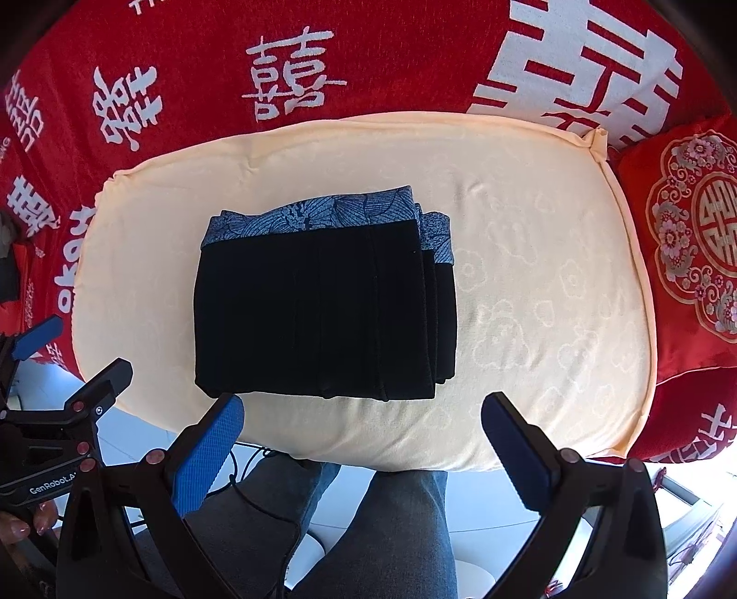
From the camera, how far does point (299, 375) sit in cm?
25.4

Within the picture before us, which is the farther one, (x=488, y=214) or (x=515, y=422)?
(x=488, y=214)

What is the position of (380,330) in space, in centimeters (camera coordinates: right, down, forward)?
(1.4, 1.4, 24.1)

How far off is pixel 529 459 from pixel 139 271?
1.805 feet

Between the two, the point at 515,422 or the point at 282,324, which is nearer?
the point at 515,422

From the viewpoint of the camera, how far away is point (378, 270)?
0.810 feet

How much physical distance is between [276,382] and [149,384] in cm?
29.5

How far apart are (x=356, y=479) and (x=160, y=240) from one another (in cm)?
86.0

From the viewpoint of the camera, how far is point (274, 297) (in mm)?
266

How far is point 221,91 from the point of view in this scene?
29.1 centimetres

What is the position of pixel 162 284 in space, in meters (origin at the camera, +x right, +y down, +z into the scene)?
(-0.320, -0.047, 0.369)

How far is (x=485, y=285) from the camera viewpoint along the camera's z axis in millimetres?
298

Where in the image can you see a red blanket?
[392, 55]

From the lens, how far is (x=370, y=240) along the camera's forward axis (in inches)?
9.88

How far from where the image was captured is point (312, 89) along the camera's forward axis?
11.21 inches

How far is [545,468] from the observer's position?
6.1 centimetres

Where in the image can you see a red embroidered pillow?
(691, 240)

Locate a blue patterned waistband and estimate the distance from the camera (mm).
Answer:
(318,214), 267 mm

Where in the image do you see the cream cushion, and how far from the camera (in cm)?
[544,286], 28.9 cm

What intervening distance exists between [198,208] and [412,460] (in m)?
0.485

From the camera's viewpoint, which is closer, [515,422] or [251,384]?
[515,422]
